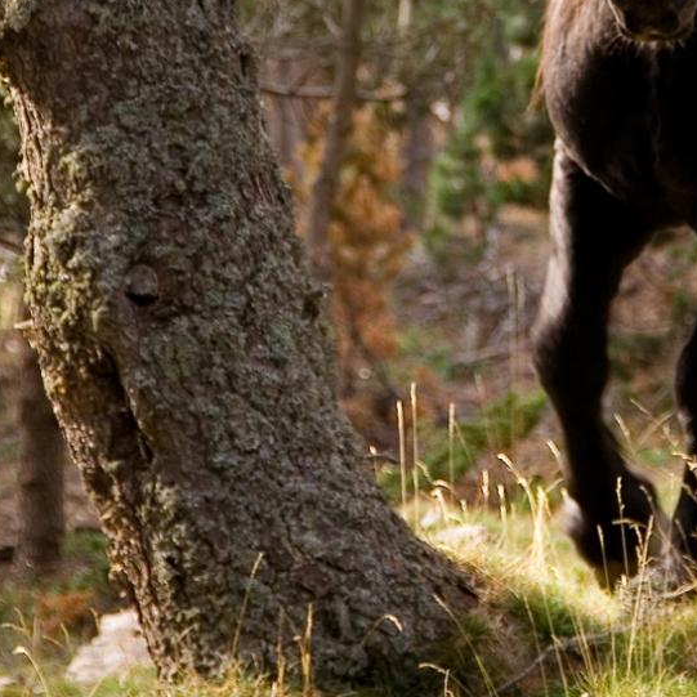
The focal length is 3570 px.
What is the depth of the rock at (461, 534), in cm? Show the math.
Opposite edges: (432, 536), (489, 536)
Actual span ≈ 18.8 cm
Span in the image = 489 - 432 = 57 px
Distance = focal length × actual span / span in the image = 3570 × 18.8 / 57 = 1177.5 cm
